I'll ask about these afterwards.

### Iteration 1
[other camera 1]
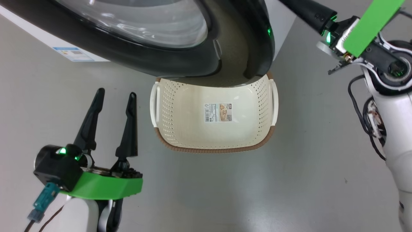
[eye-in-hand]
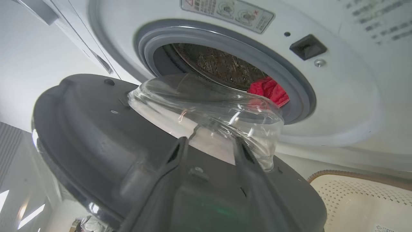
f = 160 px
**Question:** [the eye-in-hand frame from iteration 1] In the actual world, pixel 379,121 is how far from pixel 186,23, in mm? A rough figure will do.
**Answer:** roughly 247 mm


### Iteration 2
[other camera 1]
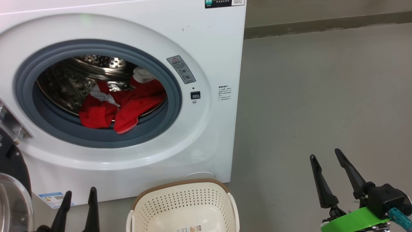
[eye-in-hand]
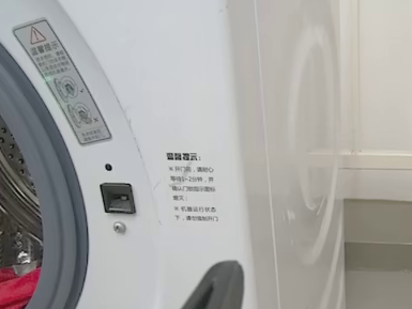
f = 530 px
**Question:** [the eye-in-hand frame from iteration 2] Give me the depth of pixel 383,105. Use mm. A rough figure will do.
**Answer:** Close to 1165 mm.

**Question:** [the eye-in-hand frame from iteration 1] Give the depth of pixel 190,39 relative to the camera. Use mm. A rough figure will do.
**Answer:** I'd say 181 mm.

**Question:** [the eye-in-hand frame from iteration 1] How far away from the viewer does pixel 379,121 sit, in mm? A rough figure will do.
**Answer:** 174 mm.

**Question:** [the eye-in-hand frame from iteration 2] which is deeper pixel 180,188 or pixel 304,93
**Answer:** Pixel 304,93 is further.

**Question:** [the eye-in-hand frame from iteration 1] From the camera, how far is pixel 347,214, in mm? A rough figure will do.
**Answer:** Roughly 357 mm.

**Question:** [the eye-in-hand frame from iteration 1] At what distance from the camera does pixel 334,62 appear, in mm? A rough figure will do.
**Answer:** Approximately 129 mm.

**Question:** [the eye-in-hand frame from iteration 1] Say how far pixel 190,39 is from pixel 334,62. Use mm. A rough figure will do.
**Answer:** About 144 mm apart.

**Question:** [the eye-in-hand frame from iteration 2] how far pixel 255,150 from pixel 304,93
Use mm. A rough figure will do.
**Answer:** It's about 144 mm.

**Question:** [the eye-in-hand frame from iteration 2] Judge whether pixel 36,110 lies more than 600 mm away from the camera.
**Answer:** No.

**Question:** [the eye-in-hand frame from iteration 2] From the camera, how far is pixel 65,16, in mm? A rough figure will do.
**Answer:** Around 339 mm.

